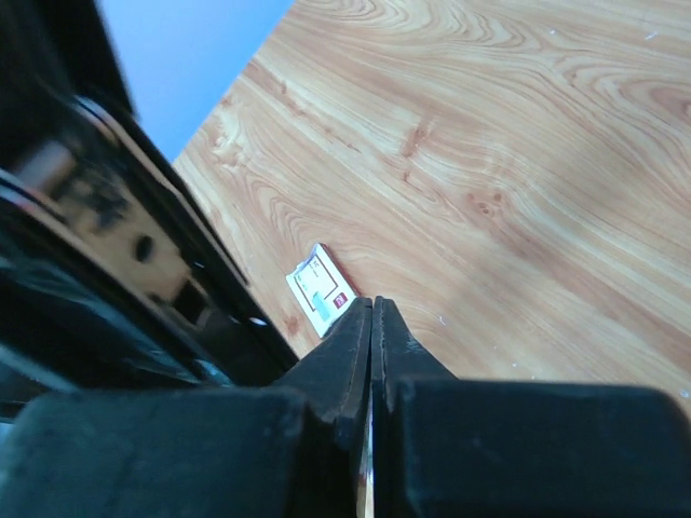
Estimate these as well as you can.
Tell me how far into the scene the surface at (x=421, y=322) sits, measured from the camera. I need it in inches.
11.4 in.

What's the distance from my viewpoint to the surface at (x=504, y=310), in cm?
25.8 cm.

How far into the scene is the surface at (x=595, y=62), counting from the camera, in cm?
28.0 cm.

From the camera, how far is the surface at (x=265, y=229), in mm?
426 mm.

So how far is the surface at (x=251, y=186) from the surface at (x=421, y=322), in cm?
25.5 cm.

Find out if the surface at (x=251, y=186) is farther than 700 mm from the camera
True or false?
False.

